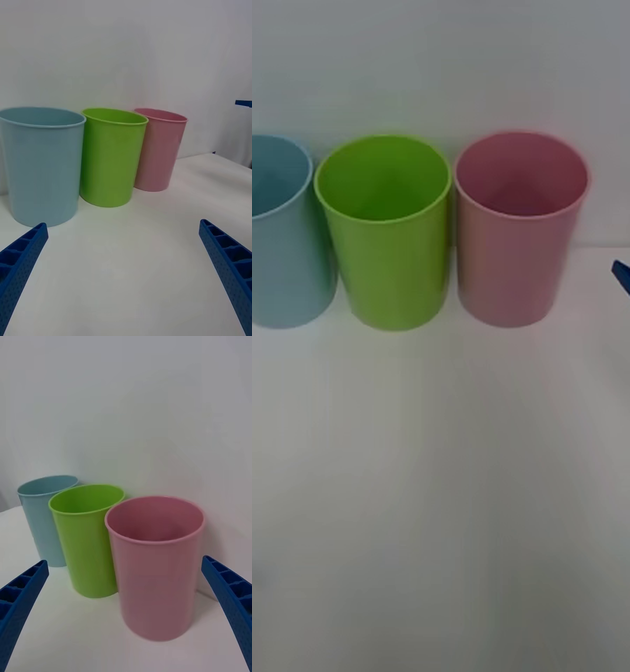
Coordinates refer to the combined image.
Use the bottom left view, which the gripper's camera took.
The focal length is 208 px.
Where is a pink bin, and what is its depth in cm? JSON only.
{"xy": [157, 566], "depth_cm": 29.6}
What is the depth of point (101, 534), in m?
0.401
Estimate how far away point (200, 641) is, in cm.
36.4
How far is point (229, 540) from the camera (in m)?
0.374
